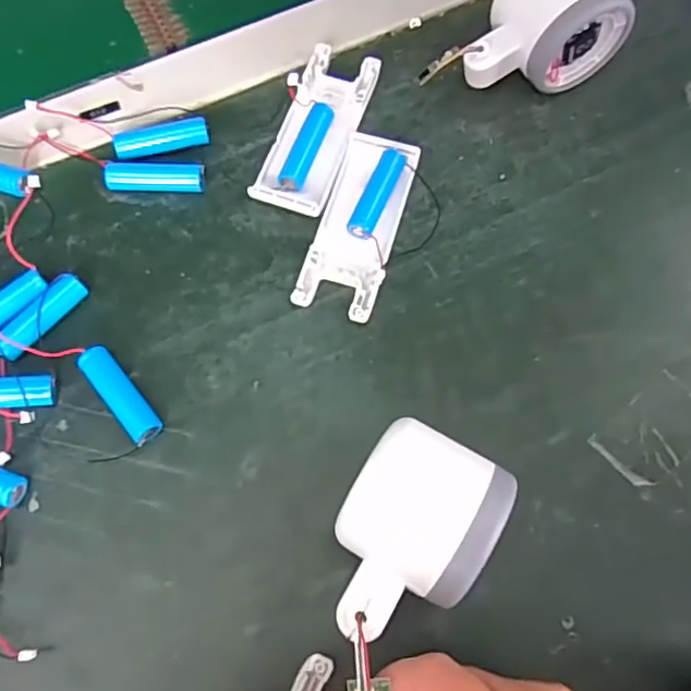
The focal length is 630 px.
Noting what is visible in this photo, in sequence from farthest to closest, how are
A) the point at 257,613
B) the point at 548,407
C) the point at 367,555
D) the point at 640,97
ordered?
the point at 640,97, the point at 548,407, the point at 257,613, the point at 367,555

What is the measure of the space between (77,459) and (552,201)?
27.5 centimetres

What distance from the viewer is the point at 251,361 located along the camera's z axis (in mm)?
308

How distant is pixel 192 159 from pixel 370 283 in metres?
0.123

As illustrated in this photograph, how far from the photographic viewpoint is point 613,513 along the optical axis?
284 mm

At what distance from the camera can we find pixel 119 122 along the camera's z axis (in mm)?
351

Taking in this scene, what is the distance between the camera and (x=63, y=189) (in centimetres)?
33.6

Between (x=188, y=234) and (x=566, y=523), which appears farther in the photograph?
(x=188, y=234)

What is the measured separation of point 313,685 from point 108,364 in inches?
6.62

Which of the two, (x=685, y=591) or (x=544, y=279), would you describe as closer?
(x=685, y=591)

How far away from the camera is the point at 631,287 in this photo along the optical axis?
0.323 meters

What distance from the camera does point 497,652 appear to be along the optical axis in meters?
0.264

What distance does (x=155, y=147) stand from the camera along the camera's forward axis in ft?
1.113

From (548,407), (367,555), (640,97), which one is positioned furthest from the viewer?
(640,97)

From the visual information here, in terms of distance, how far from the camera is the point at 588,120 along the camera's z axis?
362 mm

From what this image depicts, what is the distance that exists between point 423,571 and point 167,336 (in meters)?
0.167

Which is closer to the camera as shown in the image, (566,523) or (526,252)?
(566,523)

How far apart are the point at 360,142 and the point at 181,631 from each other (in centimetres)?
25.8

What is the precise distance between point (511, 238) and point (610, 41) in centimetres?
12.4

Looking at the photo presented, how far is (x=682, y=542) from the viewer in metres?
0.278

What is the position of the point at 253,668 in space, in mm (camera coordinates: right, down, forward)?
(-39, 136, 263)

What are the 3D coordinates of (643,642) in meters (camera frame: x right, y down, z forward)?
(0.125, 0.125, 0.265)

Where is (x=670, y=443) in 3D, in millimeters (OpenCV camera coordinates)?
(152, 46, 296)
